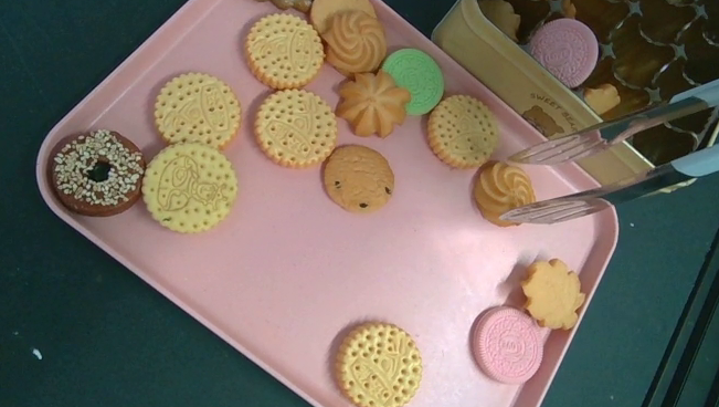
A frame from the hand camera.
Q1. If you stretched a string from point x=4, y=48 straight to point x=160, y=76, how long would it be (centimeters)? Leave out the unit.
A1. 8.2

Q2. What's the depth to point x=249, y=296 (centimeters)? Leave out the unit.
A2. 26.1

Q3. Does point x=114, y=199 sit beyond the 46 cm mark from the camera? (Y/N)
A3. N

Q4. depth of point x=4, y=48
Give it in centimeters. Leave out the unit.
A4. 25.0

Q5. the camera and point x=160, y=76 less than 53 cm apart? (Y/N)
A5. Y

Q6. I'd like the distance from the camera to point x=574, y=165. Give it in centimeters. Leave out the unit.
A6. 33.0

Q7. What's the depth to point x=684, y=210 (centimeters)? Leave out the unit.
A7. 36.6

